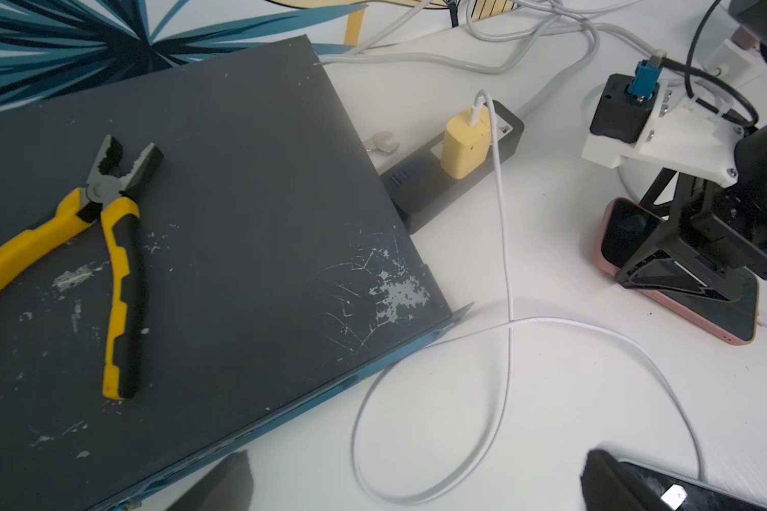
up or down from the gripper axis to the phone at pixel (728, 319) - down
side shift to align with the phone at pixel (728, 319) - 26.8 centimeters to the right
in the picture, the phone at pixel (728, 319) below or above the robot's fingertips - above
